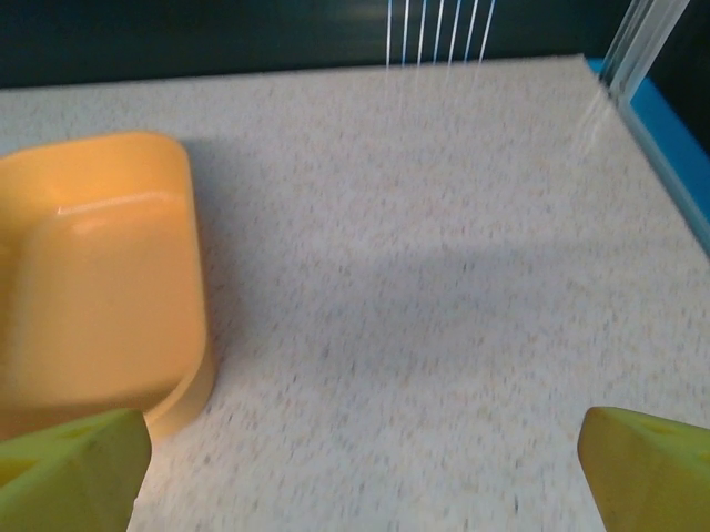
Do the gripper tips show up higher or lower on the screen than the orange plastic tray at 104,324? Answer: lower
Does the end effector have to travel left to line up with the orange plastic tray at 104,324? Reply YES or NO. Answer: YES
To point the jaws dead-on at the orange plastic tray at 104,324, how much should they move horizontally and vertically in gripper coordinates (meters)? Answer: 0.189 left, 0.105 down
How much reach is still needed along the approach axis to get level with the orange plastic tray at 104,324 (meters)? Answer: 0.200
